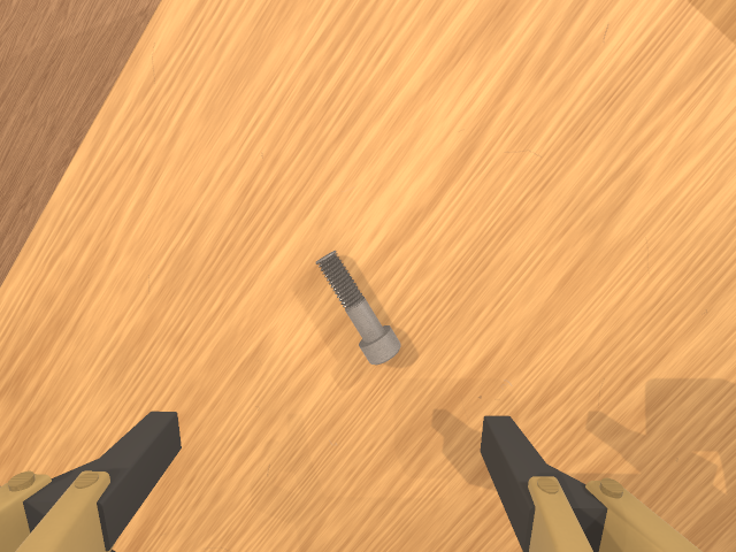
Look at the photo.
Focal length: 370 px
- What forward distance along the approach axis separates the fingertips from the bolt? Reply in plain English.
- 12.3 centimeters or so.
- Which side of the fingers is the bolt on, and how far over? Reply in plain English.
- 0.7 centimeters to the right or so.
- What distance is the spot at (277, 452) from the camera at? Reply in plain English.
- It's about 28.1 centimeters away.
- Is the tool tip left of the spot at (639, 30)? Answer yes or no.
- Yes.
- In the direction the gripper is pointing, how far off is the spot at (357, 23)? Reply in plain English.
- 15.3 centimeters along the approach axis.
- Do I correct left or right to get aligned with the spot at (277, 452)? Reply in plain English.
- Easy: left.
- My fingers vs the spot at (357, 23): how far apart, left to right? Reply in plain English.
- Should be 0.6 centimeters to the right.
